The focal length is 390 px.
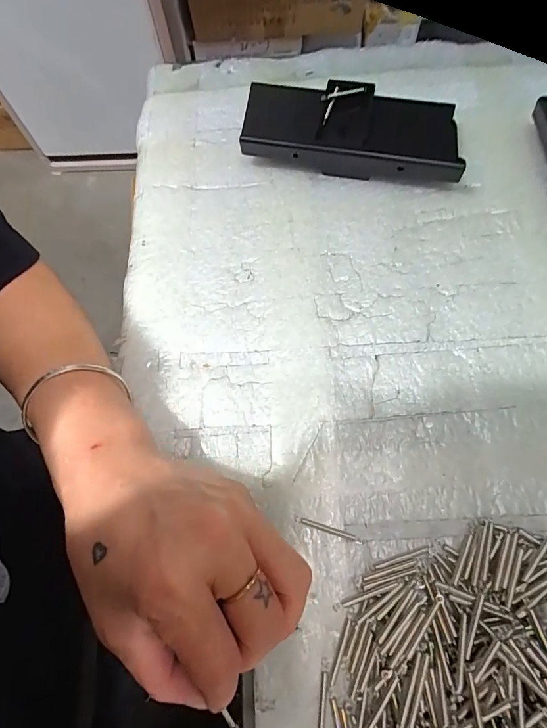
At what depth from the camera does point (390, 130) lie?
30.4cm

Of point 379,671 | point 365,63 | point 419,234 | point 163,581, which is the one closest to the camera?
point 163,581

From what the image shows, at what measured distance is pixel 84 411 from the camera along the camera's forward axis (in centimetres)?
19.9

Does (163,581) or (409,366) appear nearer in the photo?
(163,581)

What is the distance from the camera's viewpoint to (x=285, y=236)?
297 mm

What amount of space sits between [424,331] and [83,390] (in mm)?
213

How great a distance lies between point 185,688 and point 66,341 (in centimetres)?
17.8

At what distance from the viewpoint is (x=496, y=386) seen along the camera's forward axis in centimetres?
24.9

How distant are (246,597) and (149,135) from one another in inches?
14.12

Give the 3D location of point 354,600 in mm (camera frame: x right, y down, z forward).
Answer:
(43, 125, 205)

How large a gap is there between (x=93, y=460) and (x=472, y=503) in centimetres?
20.6

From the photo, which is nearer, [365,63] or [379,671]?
[379,671]

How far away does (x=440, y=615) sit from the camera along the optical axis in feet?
0.67

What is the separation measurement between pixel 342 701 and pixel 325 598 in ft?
0.15

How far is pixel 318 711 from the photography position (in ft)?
0.63

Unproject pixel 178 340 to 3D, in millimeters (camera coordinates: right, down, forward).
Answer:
(-65, -16, 268)

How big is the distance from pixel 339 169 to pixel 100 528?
29.7 centimetres

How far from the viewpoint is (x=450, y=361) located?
0.26m

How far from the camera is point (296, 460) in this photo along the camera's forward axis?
0.777 feet

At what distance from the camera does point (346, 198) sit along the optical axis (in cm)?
31.3

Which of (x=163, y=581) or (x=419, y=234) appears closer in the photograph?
(x=163, y=581)

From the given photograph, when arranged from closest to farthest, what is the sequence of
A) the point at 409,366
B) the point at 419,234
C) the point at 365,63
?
the point at 409,366 → the point at 419,234 → the point at 365,63

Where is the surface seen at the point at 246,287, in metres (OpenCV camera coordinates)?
(-0.019, -0.056, 0.284)
